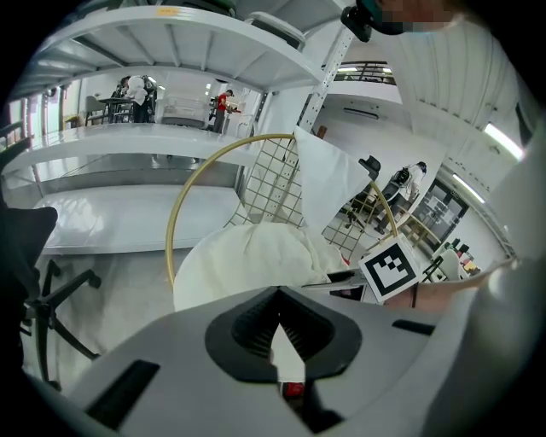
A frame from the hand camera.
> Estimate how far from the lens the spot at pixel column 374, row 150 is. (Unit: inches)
about 115.1 in
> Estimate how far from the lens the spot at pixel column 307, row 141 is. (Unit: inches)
about 12.6 in
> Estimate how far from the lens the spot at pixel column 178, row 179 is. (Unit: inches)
about 33.2 in
